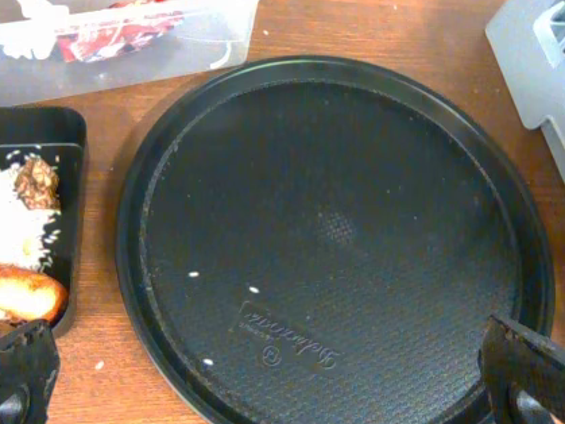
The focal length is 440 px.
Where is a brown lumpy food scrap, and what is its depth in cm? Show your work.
Position in the image: (35, 184)
Edges: (15, 183), (57, 183)
Apparent span = 57 − 15 = 42 px
Real span ≈ 3.3 cm
Depth = focal length × real span / apparent span = 440 × 3.3 / 42 = 34.6 cm
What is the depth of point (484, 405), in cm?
32.0
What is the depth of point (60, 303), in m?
0.298
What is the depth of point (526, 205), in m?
0.397
